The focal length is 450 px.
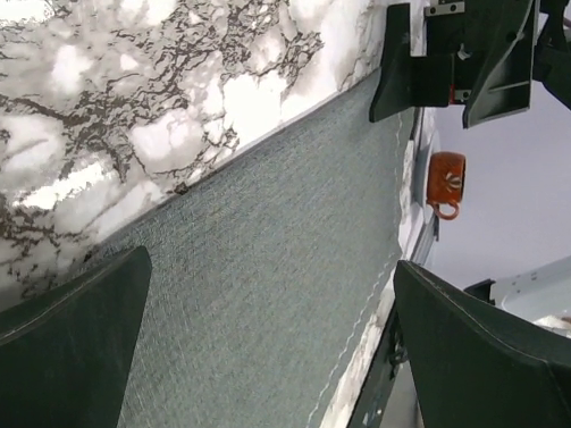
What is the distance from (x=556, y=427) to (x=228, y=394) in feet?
0.620

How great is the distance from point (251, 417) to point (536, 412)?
21.3 cm

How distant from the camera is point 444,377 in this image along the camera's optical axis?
102mm

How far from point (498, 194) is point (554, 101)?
0.196 meters

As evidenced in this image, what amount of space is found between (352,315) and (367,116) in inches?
7.34

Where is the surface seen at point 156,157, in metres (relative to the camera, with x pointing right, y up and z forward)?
(-0.047, 0.021, 0.163)

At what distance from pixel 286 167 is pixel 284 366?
0.128 metres

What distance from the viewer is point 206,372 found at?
20.5 cm

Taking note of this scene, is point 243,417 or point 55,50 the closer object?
point 55,50

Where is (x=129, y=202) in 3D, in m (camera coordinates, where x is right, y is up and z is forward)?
(-0.054, 0.004, 0.153)

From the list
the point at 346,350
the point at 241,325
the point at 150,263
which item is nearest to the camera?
the point at 150,263

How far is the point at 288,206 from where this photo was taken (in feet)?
0.886

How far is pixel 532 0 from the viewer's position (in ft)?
1.137

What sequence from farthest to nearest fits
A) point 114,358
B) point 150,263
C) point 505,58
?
1. point 505,58
2. point 150,263
3. point 114,358

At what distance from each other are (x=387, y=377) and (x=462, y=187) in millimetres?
308

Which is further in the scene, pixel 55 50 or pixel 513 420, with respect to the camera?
pixel 55 50

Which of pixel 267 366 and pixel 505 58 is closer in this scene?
pixel 267 366

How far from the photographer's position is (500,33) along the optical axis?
14.02 inches

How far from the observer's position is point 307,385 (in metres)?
0.330

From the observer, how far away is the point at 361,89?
1.243 feet

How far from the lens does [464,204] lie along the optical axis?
2.960ft

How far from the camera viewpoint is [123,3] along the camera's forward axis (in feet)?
0.463

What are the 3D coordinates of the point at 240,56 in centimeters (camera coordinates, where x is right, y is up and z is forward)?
(-2.1, 7.3, 20.5)
